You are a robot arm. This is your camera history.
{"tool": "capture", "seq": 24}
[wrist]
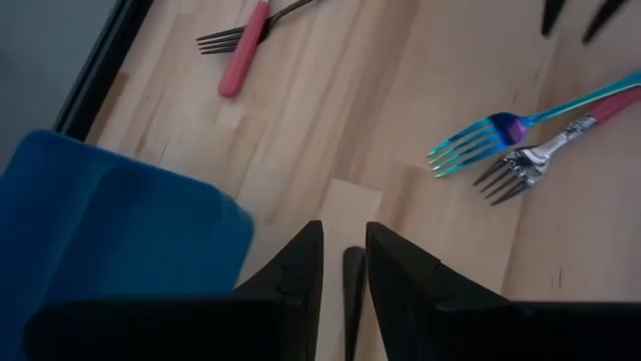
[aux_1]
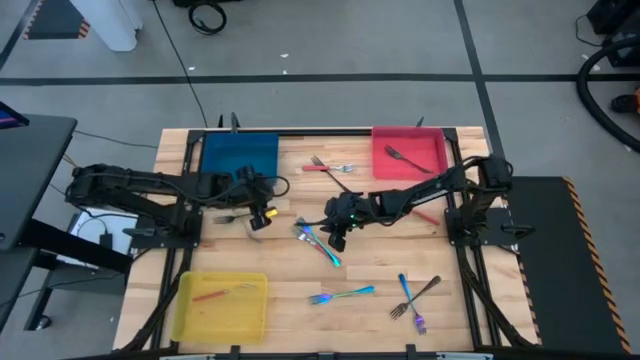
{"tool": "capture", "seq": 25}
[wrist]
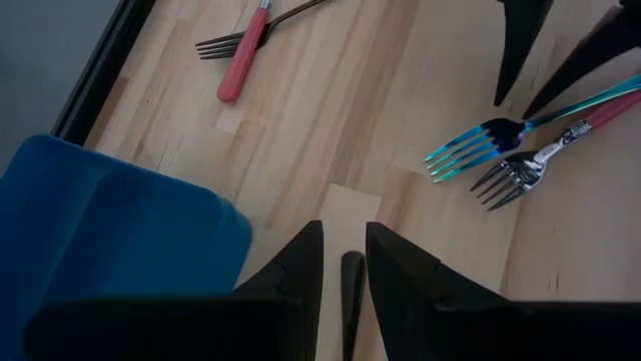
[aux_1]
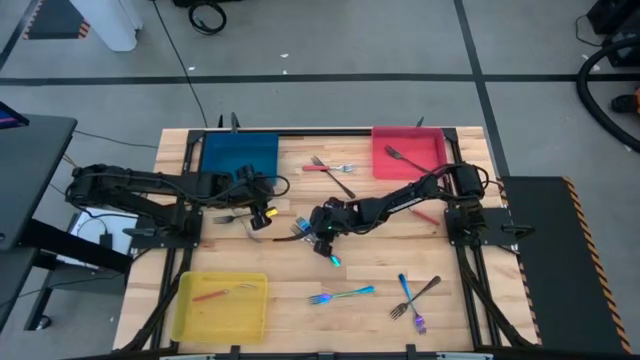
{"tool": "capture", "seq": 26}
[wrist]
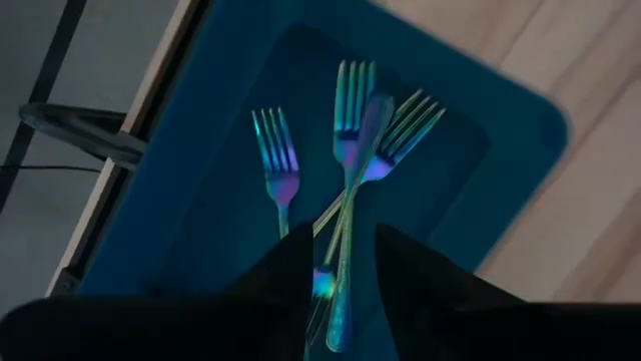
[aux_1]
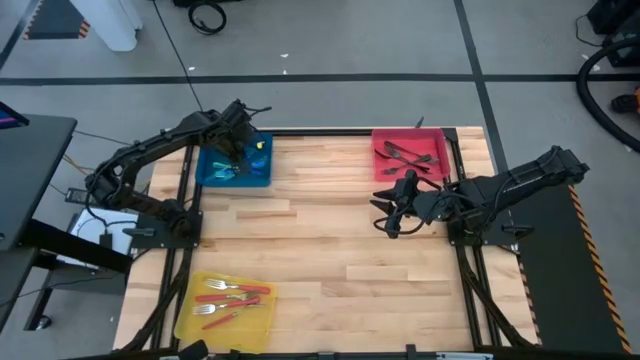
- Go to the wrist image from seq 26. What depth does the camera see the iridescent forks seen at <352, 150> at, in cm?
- roughly 22.3 cm
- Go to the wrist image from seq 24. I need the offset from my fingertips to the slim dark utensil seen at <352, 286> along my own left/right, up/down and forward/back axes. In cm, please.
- right: 1.1 cm, then down: 9.2 cm, then forward: 9.6 cm
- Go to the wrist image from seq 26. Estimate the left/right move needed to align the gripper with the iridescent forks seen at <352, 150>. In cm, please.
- right: 1.0 cm
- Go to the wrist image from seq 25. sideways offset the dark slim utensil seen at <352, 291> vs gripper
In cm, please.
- right: 1.1 cm
